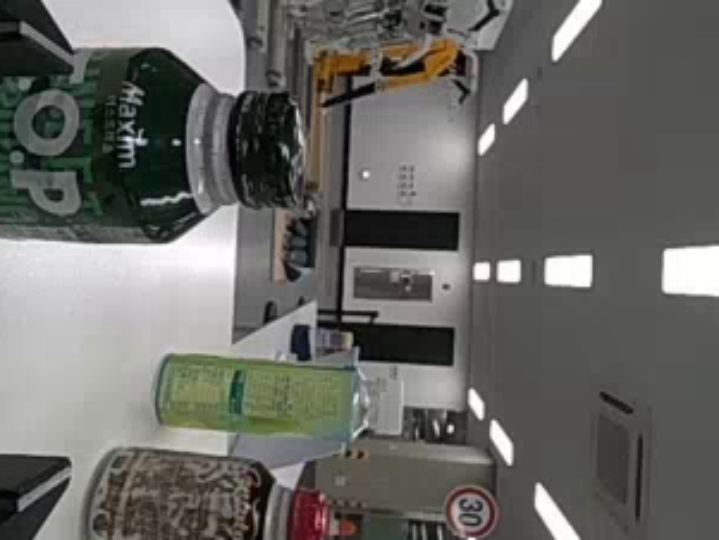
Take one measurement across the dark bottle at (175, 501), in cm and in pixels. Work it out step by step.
True size ~ 13.6 cm
Edge pixels: (89, 501), (326, 501)
Size in pixels = 326 - 89 = 237 px
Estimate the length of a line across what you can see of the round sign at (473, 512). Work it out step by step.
True size ~ 45.8 cm
Edge pixels: (445, 512), (498, 512)
Size in pixels = 498 - 445 = 53 px
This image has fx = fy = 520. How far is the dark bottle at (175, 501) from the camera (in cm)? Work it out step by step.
Depth = focal length * true size / size in pixels = 520 * 13.6 / 237 = 29.8 cm
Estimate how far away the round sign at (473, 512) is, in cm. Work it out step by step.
Depth = focal length * true size / size in pixels = 520 * 45.8 / 53 = 449.4 cm
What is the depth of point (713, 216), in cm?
288.4
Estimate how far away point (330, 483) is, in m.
8.12
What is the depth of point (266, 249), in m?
4.45
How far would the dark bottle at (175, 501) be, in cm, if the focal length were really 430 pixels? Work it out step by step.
Depth = focal length * true size / size in pixels = 430 * 13.6 / 237 = 24.7 cm
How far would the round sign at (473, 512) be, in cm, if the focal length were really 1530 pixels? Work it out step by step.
Depth = focal length * true size / size in pixels = 1530 * 45.8 / 53 = 1322.2 cm
